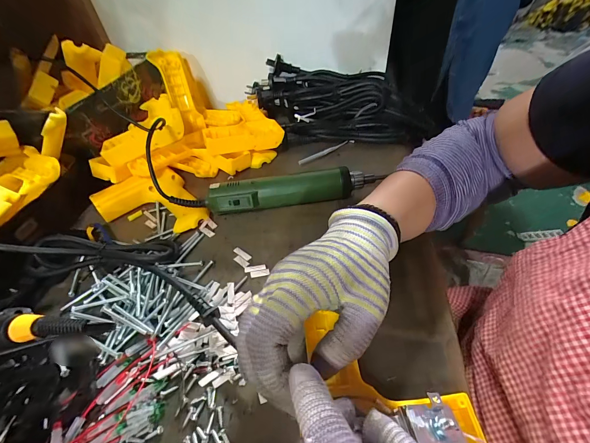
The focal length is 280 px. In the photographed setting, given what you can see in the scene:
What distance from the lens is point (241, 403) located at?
229 millimetres

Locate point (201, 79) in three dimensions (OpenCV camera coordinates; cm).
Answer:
(-17.6, -26.6, 52.6)

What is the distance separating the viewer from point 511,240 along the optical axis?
1259 millimetres

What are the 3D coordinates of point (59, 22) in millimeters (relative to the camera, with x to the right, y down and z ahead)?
(-396, -334, 472)

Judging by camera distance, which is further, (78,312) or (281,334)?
(78,312)

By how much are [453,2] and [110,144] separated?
77.8 centimetres

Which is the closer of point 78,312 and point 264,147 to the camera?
point 78,312

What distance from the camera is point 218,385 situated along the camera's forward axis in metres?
0.24

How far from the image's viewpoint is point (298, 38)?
1.587 ft

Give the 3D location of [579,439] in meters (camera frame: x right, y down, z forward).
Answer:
(0.154, 0.118, 0.152)

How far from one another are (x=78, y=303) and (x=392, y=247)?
0.32m

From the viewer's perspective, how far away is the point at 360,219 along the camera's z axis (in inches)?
8.91

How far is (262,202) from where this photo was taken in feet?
1.19

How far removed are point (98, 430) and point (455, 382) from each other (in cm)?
27.6

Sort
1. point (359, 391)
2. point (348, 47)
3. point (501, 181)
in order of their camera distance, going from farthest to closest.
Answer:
point (348, 47)
point (501, 181)
point (359, 391)

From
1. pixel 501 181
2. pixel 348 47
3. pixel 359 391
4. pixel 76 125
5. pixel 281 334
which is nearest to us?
pixel 281 334

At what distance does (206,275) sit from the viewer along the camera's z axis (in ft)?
1.03

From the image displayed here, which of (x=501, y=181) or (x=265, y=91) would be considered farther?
(x=265, y=91)

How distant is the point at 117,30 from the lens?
497 millimetres

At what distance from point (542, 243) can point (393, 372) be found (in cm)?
15.9

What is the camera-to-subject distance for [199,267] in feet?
1.06

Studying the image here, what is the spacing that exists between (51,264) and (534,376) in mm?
450

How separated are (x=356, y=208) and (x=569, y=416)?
0.18m
